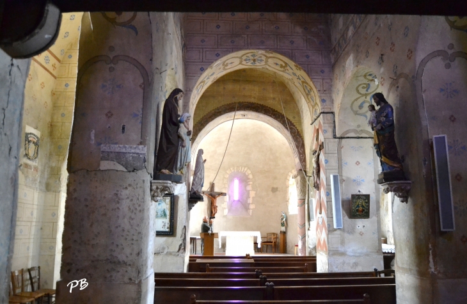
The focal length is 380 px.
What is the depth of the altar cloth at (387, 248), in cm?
1003.9
